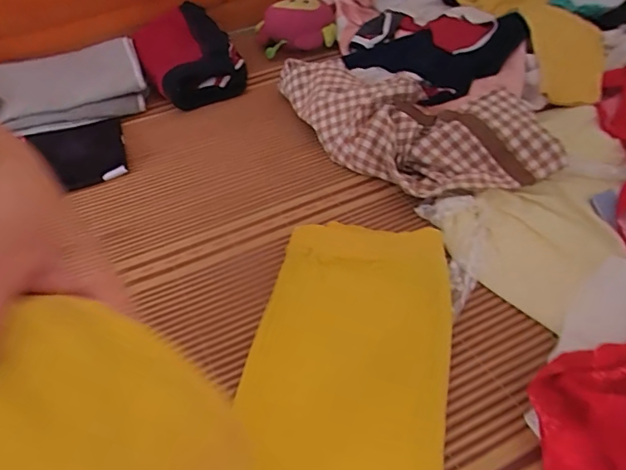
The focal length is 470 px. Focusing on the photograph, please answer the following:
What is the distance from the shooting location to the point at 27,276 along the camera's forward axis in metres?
0.164

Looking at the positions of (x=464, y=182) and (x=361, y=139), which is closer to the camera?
(x=464, y=182)

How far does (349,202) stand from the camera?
0.613 metres

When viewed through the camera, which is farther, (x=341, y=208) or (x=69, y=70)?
(x=69, y=70)

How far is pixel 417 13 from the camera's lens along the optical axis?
0.925 m

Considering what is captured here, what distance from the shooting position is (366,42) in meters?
0.884

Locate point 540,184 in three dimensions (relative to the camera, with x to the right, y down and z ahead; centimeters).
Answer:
(27.1, -6.0, 56.3)

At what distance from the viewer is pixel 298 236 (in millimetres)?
557

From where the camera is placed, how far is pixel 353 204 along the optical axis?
24.17 inches

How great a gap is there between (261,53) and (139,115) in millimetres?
322

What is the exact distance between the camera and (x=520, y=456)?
0.374 m

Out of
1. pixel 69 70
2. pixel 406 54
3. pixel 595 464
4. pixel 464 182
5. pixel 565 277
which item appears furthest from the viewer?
pixel 69 70

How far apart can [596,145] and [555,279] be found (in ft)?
0.796

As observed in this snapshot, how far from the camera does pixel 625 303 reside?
425mm

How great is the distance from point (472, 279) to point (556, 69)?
38.3cm

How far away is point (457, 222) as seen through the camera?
549mm

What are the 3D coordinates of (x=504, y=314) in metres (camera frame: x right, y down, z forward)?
(0.188, 0.078, 0.467)

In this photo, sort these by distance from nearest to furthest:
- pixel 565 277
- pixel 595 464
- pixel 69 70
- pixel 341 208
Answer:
1. pixel 595 464
2. pixel 565 277
3. pixel 341 208
4. pixel 69 70

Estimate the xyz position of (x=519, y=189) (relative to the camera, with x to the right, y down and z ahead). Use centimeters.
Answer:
(24.3, -5.3, 56.0)

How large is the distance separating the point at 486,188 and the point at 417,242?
112 millimetres

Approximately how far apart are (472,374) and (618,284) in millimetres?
166

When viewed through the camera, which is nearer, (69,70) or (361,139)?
(361,139)

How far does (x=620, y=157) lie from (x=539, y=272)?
0.733 ft
